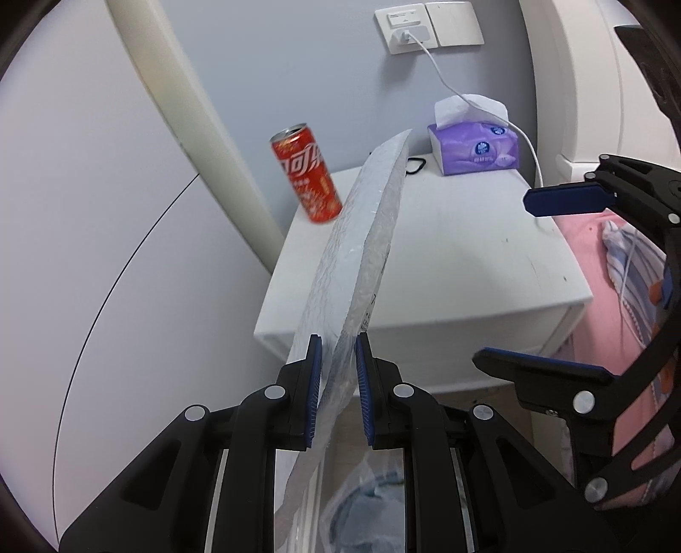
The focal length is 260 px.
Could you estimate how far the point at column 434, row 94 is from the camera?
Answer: 0.355 m
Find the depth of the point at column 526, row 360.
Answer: 0.061 m
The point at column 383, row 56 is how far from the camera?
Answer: 0.318 m
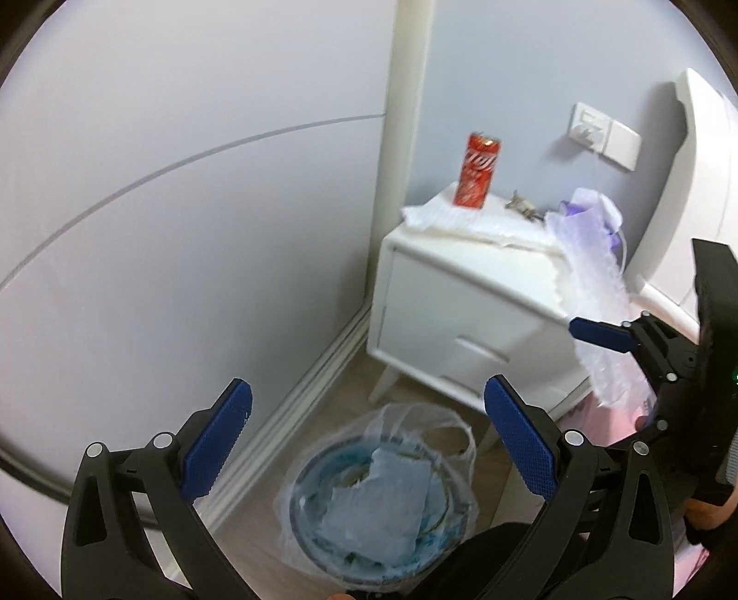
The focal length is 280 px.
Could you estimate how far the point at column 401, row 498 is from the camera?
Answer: 0.378 m
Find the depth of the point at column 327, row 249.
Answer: 0.558 m
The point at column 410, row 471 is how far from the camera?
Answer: 0.379 m
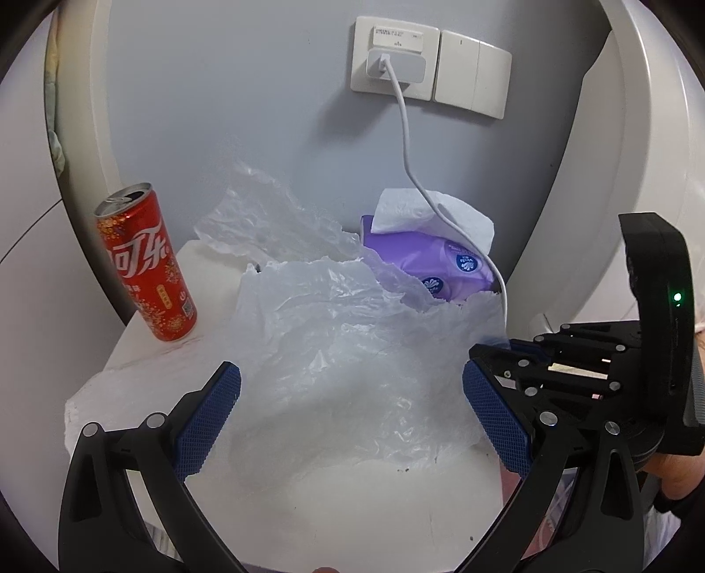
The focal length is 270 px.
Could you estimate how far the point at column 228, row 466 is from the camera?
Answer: 0.155 m
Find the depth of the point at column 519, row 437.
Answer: 0.059 m
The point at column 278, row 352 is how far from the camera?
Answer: 0.198 m
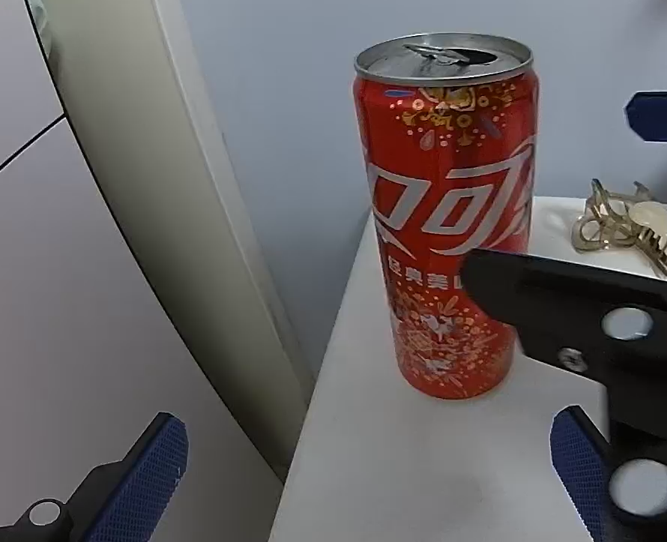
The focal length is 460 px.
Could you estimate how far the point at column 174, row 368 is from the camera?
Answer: 0.366 m
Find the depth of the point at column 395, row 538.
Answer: 0.150 m
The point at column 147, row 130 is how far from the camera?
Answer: 0.312 m
